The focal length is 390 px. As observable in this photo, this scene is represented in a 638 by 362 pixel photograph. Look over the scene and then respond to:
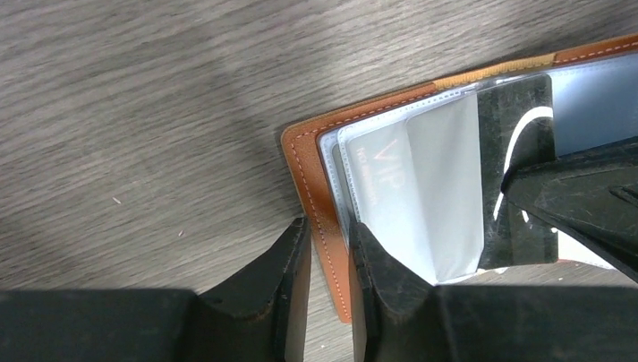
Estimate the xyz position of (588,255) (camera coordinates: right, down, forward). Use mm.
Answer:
(122, 34, 169)

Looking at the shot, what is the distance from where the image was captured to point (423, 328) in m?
0.039

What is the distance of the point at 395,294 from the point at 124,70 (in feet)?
0.325

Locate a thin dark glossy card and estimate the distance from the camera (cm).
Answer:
(514, 134), 14.3 cm

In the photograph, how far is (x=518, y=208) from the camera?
0.158m

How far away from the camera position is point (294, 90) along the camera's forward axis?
0.128 metres

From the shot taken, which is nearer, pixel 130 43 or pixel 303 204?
pixel 130 43

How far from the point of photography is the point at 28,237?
0.444 ft

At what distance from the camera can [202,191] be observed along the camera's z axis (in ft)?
0.458

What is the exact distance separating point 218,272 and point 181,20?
0.315 feet

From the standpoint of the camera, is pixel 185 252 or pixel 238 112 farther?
pixel 185 252

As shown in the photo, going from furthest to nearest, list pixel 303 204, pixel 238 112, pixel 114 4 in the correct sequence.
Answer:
pixel 303 204 → pixel 238 112 → pixel 114 4

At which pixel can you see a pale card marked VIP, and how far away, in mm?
(386, 188), 151 mm

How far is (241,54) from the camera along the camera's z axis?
0.392 ft

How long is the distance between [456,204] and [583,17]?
0.083m

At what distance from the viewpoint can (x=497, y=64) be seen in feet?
0.447

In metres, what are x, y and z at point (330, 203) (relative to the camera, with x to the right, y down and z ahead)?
(0.005, 0.009, 0.151)

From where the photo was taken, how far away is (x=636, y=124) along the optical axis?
0.147 meters

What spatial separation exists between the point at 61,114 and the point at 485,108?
140 millimetres
